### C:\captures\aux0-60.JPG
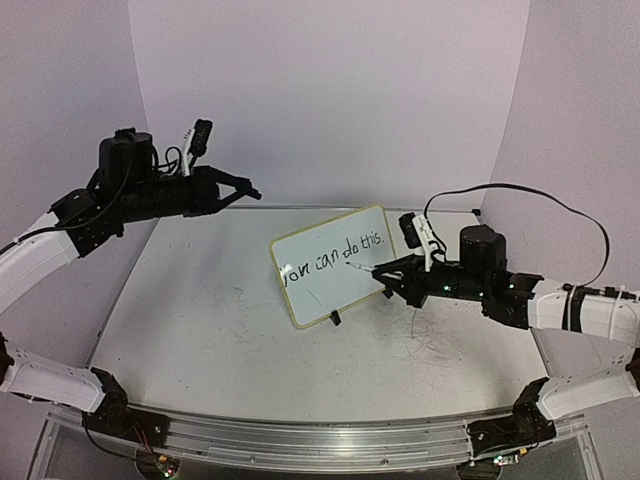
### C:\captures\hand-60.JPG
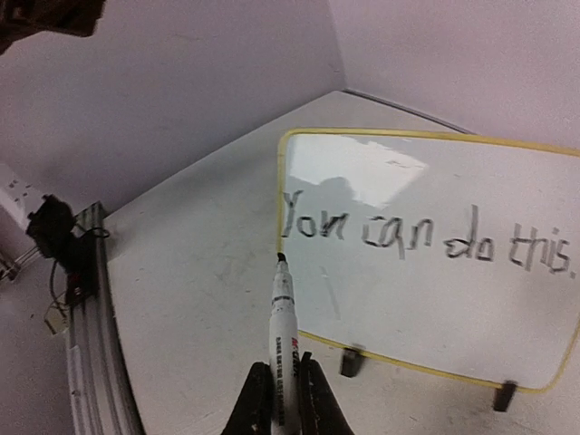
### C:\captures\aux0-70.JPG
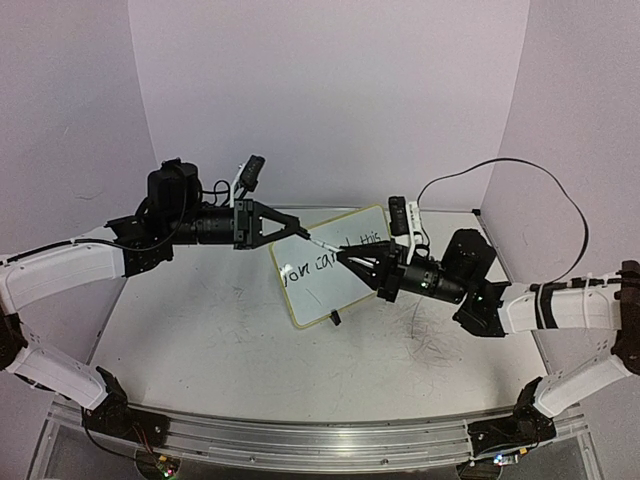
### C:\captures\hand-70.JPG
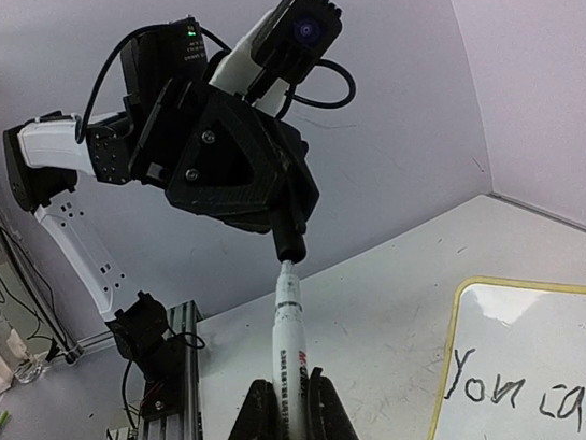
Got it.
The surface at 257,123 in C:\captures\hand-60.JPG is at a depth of 80.3 centimeters.
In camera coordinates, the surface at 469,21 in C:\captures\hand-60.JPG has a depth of 41.6 centimeters.
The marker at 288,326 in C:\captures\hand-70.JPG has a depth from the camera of 10.7 centimeters.
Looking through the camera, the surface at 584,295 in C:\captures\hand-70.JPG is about 19.6 centimeters away.
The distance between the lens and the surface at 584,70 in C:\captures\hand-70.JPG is 44.9 centimeters.
